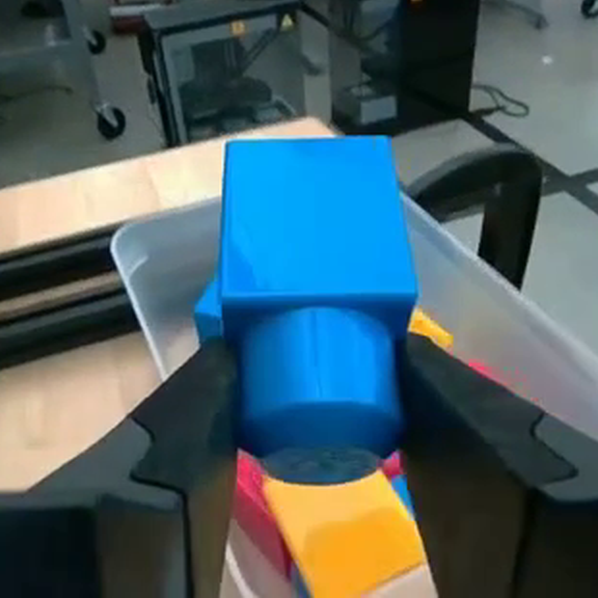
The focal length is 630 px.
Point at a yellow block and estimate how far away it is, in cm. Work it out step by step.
Location: (344, 521)
Edge pixels: (290, 548), (399, 497)
Span in the image = √((399 − 290)² + (548 − 497)²) = 120 px
True span ≈ 3.1 cm
Depth = focal length × true span ÷ span in the image = 630 × 3.1 ÷ 120 = 16.3 cm
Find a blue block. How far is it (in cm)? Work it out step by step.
Location: (319, 290)
Edge pixels: (223, 312), (414, 306)
Span in the image = √((414 − 223)² + (312 − 306)²) = 191 px
True span ≈ 3.0 cm
Depth = focal length × true span ÷ span in the image = 630 × 3.0 ÷ 191 = 9.9 cm
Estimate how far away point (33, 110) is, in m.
2.67
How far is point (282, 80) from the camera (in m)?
2.13
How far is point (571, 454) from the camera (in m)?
0.07
